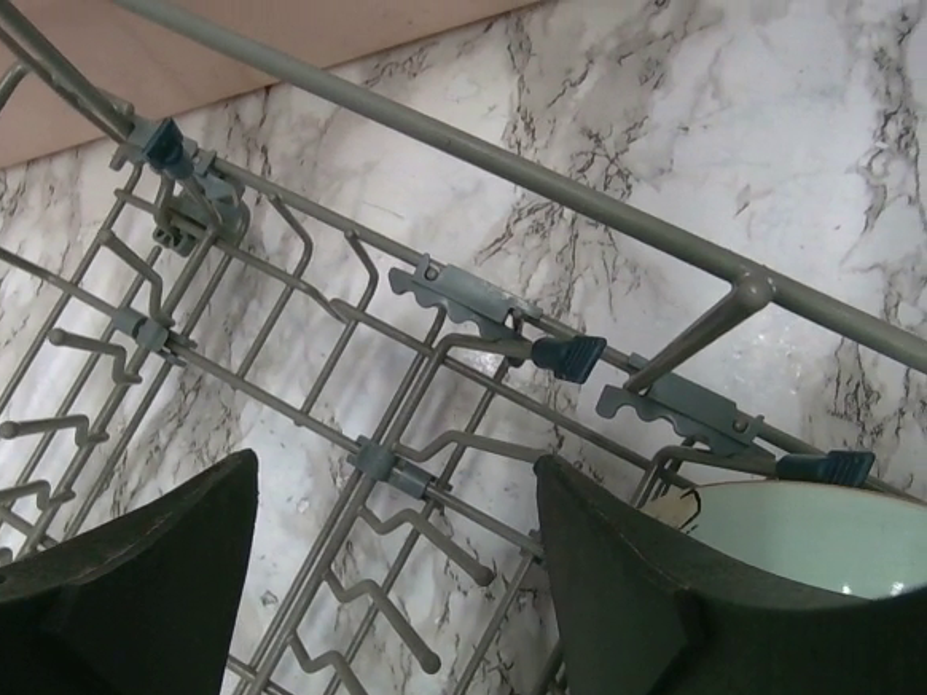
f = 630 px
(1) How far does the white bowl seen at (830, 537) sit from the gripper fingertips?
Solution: around 9.2 centimeters
